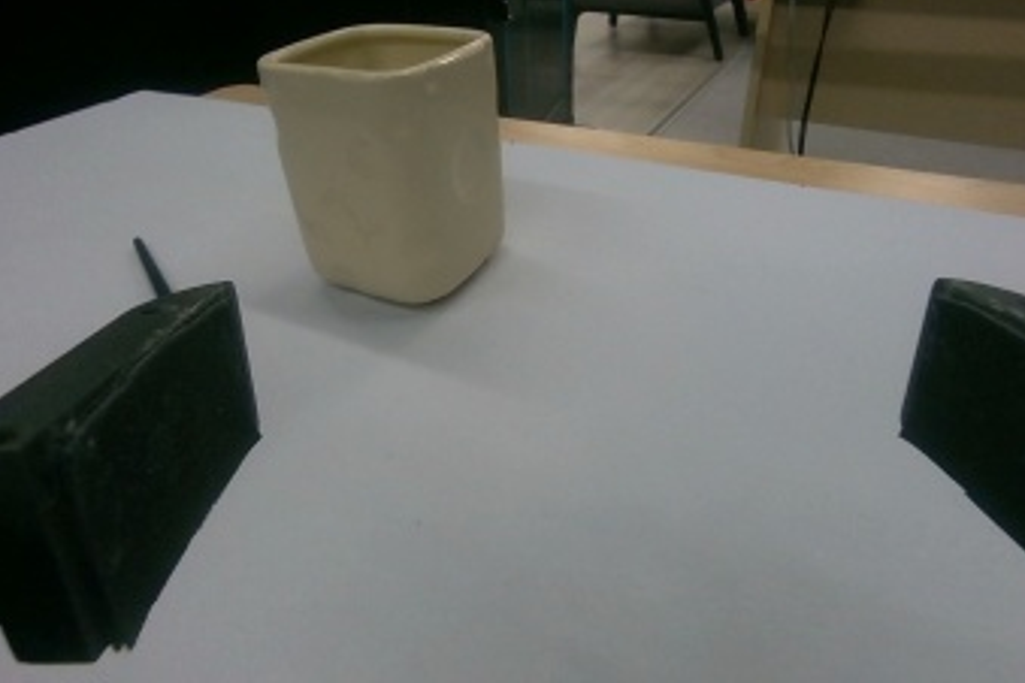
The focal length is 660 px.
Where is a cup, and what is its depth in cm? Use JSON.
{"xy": [382, 86], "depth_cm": 24.5}
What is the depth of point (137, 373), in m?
0.066
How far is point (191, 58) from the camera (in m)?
1.292
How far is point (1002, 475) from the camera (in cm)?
7.5
